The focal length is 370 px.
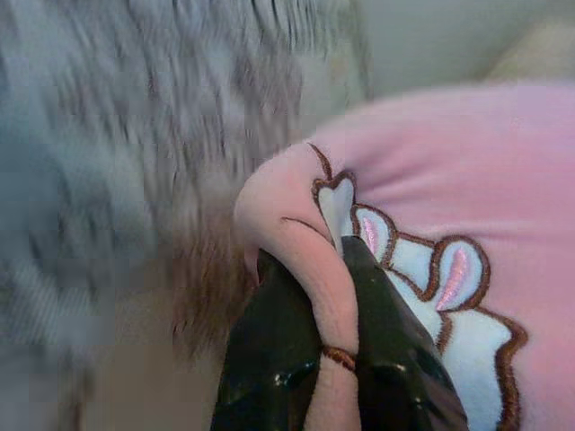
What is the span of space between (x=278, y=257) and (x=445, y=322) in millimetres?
56

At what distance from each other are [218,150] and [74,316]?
107 millimetres

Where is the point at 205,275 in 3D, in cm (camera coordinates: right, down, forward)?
(-4.1, 2.8, 17.5)

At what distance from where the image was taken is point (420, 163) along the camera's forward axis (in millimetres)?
113

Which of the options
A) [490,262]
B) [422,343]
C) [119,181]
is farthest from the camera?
[119,181]

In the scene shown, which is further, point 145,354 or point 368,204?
point 145,354

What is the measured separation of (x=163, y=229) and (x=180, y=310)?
3.6cm

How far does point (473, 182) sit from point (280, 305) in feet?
0.271

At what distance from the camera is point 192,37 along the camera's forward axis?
180mm

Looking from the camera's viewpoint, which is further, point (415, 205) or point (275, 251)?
point (415, 205)

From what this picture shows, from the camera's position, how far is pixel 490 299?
10.1 cm

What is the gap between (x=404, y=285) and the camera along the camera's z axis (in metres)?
0.102

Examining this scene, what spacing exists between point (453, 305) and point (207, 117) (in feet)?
0.467

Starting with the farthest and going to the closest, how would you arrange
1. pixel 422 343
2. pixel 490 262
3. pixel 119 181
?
pixel 119 181 → pixel 490 262 → pixel 422 343

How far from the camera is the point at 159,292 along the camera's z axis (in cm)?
14.8

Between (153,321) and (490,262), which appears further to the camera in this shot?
(153,321)

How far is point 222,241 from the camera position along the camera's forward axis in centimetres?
18.8

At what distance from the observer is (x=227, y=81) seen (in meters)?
0.209

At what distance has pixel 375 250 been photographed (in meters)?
0.105

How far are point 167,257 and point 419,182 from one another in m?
0.103

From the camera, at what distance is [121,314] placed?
13.1cm

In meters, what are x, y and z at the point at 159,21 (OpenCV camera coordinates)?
(-0.058, -0.086, 0.159)

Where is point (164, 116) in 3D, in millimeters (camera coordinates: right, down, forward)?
(-54, -43, 157)
